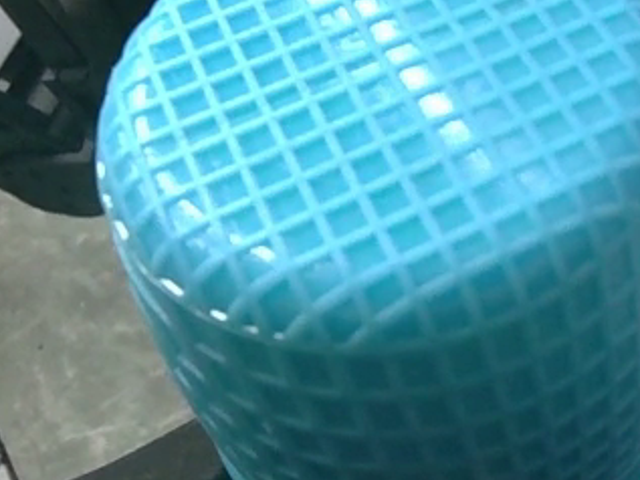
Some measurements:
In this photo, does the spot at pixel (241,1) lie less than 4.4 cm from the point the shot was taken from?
nope
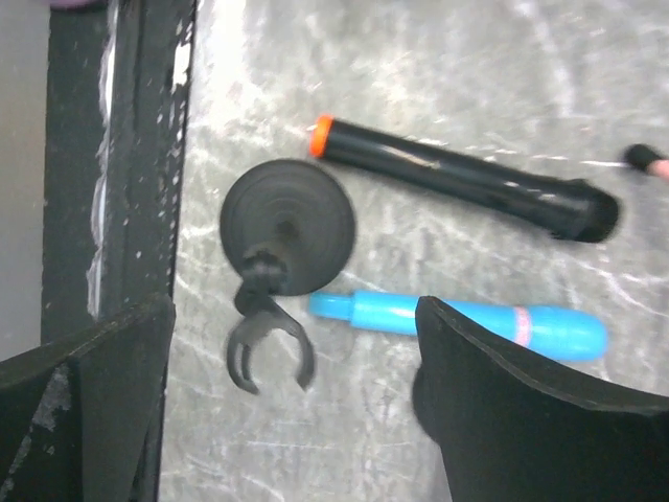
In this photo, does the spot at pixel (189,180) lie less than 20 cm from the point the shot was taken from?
nope
